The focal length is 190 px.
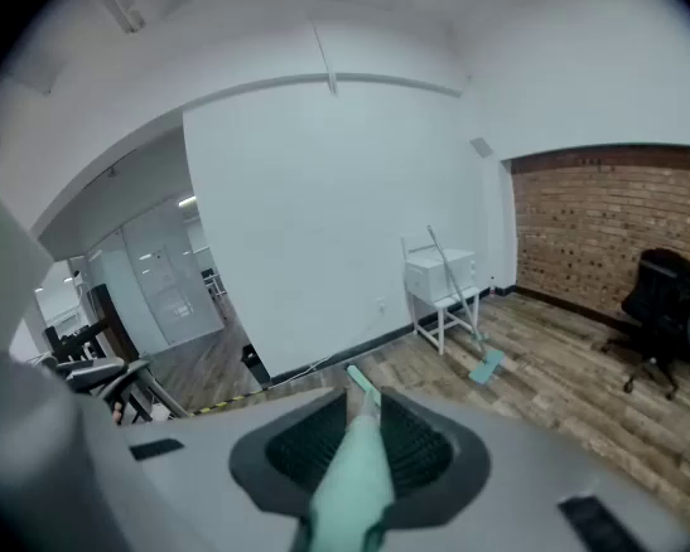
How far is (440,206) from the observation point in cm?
144.3

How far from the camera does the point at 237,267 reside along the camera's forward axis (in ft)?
3.924

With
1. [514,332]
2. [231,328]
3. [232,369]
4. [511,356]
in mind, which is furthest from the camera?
[231,328]

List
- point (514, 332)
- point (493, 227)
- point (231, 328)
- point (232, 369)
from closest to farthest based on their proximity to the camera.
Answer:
1. point (514, 332)
2. point (493, 227)
3. point (232, 369)
4. point (231, 328)

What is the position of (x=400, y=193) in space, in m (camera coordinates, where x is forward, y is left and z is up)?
(1.346, -0.404, 0.629)

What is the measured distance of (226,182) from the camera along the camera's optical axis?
42.34 inches

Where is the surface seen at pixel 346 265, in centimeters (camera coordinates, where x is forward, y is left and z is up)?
(136.3, -0.8, 7.7)

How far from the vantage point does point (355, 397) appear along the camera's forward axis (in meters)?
1.110

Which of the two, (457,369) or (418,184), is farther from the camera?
(418,184)

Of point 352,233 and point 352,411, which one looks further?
point 352,233

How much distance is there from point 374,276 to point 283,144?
111.0 cm

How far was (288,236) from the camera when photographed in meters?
1.234

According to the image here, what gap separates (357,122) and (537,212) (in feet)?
5.826

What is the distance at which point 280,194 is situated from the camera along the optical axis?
1.172 m

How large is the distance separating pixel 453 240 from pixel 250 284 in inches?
65.91

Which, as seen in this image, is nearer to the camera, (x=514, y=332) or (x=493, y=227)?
(x=514, y=332)

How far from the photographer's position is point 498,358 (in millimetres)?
994

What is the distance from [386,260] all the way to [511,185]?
5.071 ft

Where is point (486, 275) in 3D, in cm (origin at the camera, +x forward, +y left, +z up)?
(173.4, -151.6, 3.3)

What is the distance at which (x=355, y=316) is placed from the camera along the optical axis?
146.0 cm

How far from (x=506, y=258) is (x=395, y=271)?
4.149 ft

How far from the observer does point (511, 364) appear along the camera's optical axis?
90.7 centimetres

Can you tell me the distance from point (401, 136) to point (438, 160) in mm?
369
